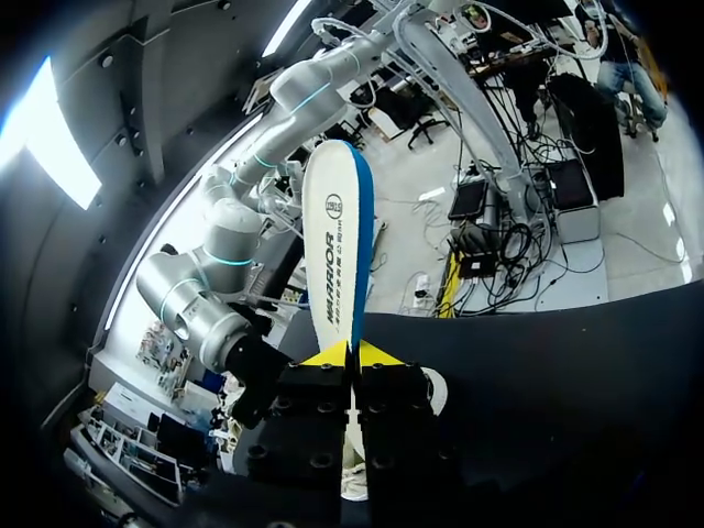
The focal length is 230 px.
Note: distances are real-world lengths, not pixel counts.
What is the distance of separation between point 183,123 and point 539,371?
5.00 m

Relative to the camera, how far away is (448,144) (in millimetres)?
2281

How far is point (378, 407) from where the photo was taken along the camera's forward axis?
0.07 meters

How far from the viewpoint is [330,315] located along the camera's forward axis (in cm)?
12.8

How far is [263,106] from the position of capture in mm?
4287

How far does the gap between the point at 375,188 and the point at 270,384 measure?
2.98m

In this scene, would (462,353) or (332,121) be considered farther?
(332,121)

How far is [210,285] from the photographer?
0.34 metres

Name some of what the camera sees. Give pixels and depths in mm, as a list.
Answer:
- insole [339,242]: 111 mm

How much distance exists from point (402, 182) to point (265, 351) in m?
2.60

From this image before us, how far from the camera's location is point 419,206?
202.6 cm

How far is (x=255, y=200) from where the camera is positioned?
1.36 meters

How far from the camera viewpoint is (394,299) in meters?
1.60

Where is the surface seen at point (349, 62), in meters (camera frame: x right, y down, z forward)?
(-0.014, -0.553, 0.480)

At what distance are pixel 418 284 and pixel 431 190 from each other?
3.354ft

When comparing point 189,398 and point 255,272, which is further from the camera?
point 189,398

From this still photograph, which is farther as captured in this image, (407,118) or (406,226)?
(407,118)

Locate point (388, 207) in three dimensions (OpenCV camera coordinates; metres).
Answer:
(0.371, -0.555, 2.439)
